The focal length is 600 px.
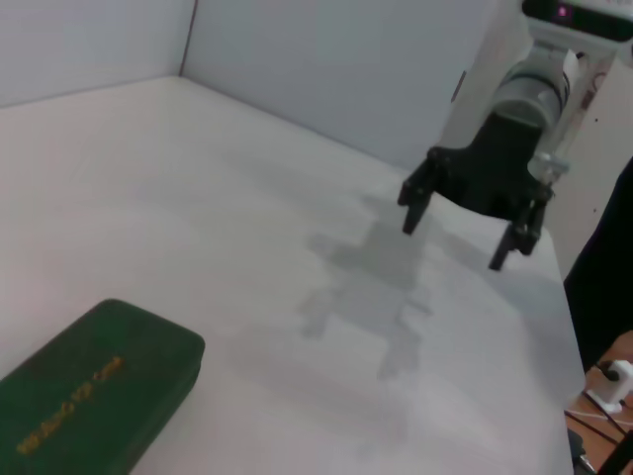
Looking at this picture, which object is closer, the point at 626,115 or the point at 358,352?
the point at 358,352

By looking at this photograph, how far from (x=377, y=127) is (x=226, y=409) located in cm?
61.3

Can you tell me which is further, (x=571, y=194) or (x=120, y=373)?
(x=571, y=194)

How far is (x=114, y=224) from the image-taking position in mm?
479

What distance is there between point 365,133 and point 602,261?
1.822 ft

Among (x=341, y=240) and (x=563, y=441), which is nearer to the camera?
(x=563, y=441)

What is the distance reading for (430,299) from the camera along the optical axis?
54.0 cm

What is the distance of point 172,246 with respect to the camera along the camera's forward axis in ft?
1.564

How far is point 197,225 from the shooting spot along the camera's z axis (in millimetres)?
522

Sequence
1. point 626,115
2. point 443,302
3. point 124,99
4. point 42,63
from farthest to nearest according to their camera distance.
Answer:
point 626,115 → point 124,99 → point 42,63 → point 443,302

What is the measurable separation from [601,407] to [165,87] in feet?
6.251

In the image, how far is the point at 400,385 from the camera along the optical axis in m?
0.412

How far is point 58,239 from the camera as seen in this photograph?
435 millimetres

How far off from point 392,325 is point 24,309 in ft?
0.866

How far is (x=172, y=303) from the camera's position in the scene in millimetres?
411

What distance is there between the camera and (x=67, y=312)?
37.0 cm

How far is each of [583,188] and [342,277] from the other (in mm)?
1632

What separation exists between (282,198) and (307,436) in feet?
1.099

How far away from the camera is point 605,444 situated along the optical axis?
1.917m

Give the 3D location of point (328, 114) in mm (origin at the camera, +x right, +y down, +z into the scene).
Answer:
(28, -186, 888)

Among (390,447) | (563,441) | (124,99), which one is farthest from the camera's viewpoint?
(124,99)

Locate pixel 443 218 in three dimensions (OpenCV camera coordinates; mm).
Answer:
(164, -28, 743)

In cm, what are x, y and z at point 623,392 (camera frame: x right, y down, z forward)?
(109.1, 52.9, 211.8)
